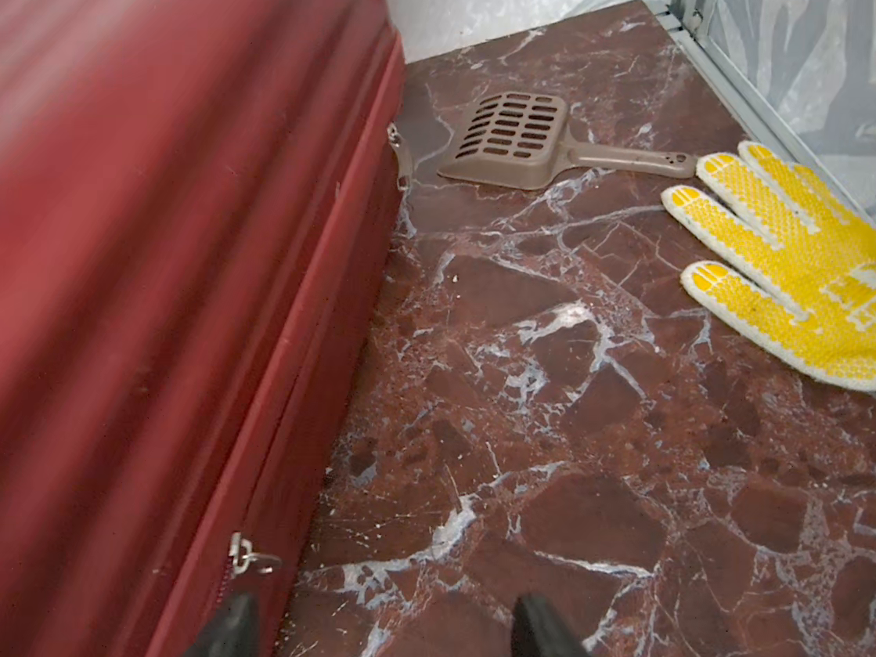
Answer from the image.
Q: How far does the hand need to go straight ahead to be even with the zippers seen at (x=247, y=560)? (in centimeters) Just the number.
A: 7.5
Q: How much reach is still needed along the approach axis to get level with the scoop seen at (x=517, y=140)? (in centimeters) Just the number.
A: 38.3
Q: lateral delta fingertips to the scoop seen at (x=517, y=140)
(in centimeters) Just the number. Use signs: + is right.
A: 10.7
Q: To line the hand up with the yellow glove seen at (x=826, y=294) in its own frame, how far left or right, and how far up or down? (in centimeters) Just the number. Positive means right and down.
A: (27.3, 4.8)
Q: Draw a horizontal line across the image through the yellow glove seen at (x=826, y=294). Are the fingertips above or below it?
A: below
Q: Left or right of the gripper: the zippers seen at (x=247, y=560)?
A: left
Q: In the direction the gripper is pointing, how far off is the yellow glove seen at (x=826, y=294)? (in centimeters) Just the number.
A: 23.6
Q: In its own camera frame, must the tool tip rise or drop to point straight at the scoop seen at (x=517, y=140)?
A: up
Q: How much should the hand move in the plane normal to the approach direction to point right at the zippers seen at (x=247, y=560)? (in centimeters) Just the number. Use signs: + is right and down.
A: (-5.1, 7.7)
